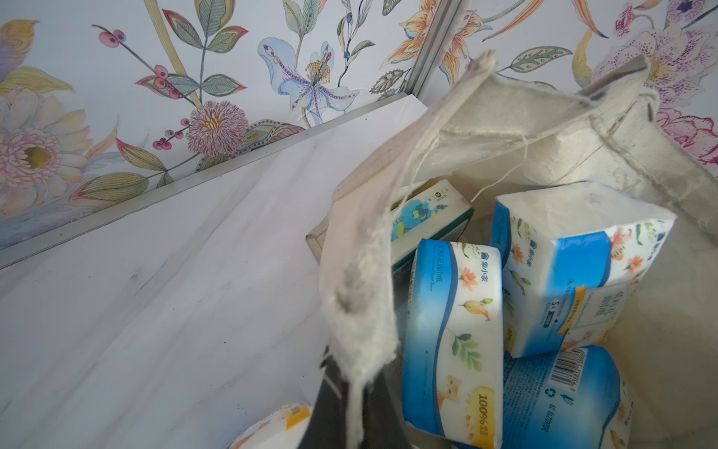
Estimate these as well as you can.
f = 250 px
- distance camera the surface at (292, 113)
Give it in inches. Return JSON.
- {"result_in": 17.6}
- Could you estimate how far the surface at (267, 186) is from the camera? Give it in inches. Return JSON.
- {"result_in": 14.8}
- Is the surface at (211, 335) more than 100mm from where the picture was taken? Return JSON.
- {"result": true}
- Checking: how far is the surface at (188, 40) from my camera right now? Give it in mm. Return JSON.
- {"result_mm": 274}
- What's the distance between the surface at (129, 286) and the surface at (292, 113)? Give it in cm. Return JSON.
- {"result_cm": 32.8}
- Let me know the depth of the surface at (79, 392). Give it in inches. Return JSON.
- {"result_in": 8.8}
